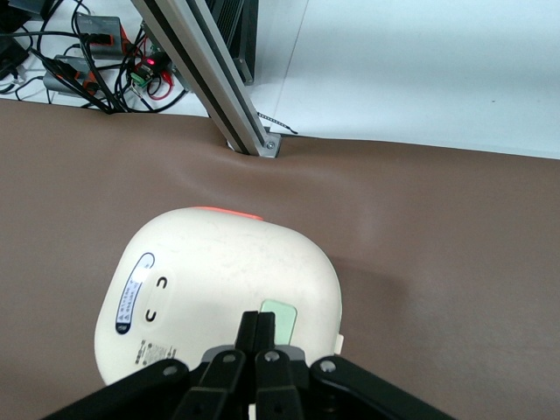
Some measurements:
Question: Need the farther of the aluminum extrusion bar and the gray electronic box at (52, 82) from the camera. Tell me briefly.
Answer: The gray electronic box.

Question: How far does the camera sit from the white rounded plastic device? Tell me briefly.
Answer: 10.2 in, roughly.

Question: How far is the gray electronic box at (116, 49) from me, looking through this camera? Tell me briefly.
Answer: 24.1 in.

